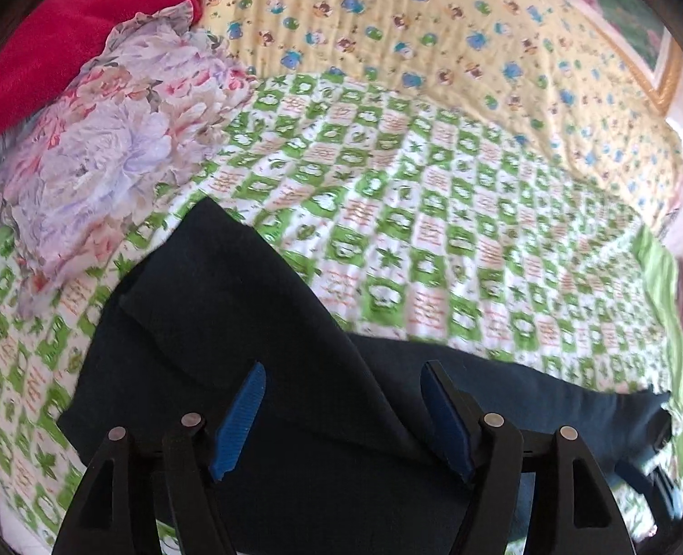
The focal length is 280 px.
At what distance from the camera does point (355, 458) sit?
14.0 centimetres

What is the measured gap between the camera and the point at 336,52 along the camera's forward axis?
35.1 cm

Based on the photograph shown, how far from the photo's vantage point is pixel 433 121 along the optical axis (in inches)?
14.81

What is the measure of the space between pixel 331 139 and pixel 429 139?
14.6 cm

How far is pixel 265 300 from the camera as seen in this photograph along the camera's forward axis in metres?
0.173

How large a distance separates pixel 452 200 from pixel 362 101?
21.6 cm

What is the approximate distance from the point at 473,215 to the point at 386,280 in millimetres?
177

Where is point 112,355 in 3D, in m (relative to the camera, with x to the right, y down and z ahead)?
(-0.167, 0.054, 0.146)

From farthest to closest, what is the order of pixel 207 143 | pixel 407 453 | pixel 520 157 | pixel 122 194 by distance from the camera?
pixel 520 157, pixel 207 143, pixel 122 194, pixel 407 453

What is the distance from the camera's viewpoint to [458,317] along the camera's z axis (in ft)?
0.797

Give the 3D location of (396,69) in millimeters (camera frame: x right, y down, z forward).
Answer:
(92, -354, 369)

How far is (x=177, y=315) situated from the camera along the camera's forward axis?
6.45 inches

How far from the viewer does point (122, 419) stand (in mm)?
125

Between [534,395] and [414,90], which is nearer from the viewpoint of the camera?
[534,395]

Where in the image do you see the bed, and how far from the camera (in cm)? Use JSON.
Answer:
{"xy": [439, 240], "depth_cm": 29.3}

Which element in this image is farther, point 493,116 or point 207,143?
point 493,116

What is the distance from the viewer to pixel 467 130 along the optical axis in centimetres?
37.5

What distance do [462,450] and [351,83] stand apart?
501mm
